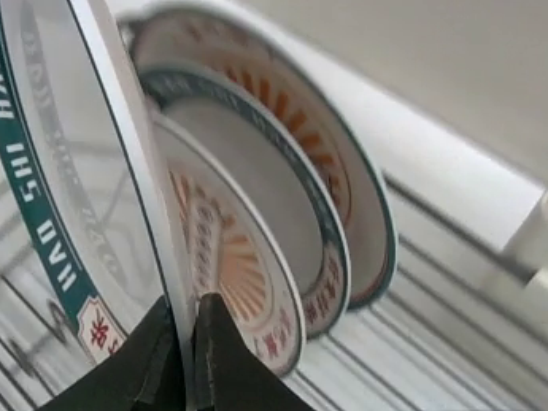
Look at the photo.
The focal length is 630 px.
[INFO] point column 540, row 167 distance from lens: 0.449m
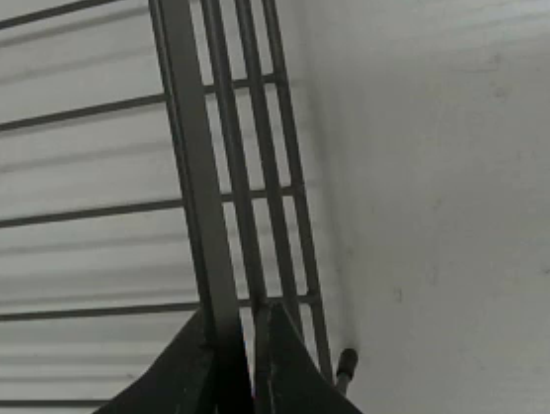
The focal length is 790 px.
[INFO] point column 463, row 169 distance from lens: 0.211m
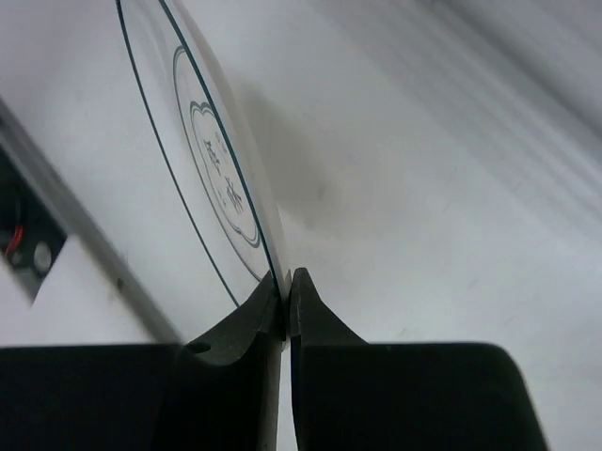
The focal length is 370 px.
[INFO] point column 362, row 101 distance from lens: 0.280m
